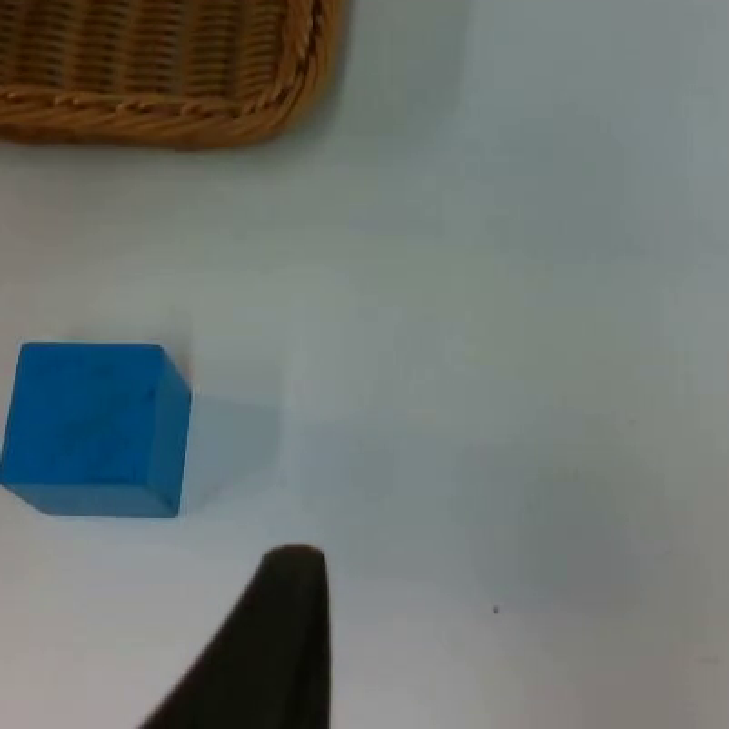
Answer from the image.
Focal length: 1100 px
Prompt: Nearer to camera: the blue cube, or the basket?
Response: The blue cube

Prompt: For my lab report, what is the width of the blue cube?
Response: 64 millimeters

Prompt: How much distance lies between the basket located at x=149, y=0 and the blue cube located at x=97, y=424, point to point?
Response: 206 millimeters

